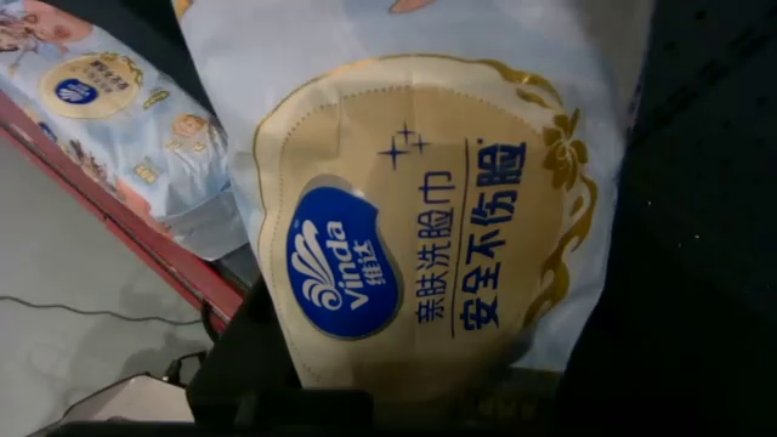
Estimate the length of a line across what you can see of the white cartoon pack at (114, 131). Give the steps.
Actual span ≈ 8.3 cm
Edge pixels: (83, 169), (163, 73)
Span in the image = √((163 − 83)² + (169 − 73)²) = 125 px
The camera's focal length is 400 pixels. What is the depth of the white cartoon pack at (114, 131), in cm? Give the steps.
Distance from the camera = focal length × actual span / span in the image = 400 × 8.3 / 125 = 26.6 cm
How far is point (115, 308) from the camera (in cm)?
112.9
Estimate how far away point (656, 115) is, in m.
0.315
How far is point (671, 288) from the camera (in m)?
0.378
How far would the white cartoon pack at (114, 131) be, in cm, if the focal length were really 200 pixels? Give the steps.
Distance from the camera = focal length × actual span / span in the image = 200 × 8.3 / 125 = 13.3 cm
